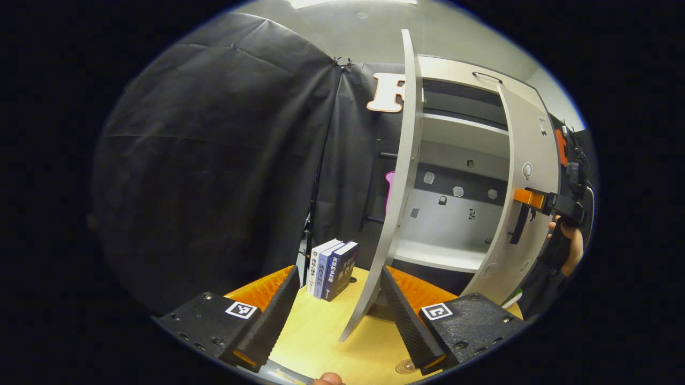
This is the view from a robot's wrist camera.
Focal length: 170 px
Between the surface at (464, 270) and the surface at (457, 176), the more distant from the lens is the surface at (457, 176).
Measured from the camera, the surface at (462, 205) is 550 millimetres away.
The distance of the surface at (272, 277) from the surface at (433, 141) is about 708 millimetres.
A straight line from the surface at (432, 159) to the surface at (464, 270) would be 486 millimetres long.
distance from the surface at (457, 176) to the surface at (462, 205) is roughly 128 millimetres
